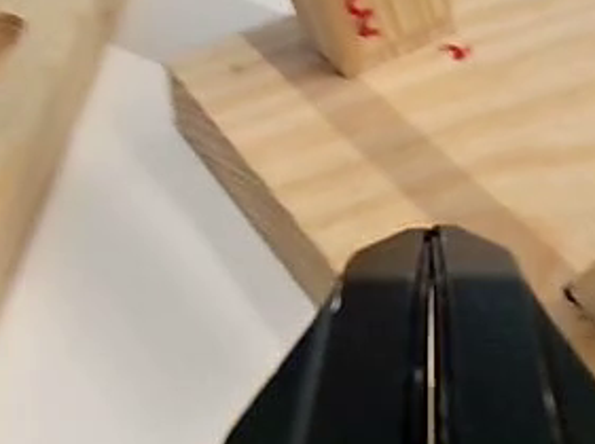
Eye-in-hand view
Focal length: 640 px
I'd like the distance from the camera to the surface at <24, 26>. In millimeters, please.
195 mm
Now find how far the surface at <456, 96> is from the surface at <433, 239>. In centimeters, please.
7.9 cm
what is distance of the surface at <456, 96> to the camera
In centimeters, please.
16.1 cm
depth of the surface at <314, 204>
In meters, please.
0.147 m
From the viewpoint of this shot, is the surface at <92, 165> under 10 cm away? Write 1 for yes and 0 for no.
0
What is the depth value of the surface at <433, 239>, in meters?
0.094 m
